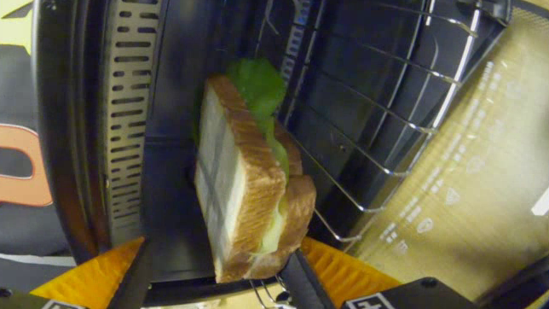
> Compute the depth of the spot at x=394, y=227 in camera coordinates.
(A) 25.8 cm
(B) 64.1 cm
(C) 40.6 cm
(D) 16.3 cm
D
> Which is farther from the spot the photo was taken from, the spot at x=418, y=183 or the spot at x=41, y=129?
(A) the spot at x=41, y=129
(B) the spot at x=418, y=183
B
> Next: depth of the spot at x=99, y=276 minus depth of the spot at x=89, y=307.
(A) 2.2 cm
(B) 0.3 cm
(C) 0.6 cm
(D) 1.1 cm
A
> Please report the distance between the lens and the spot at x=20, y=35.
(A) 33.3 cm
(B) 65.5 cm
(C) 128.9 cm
A
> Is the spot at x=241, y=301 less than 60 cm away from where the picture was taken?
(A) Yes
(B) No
A
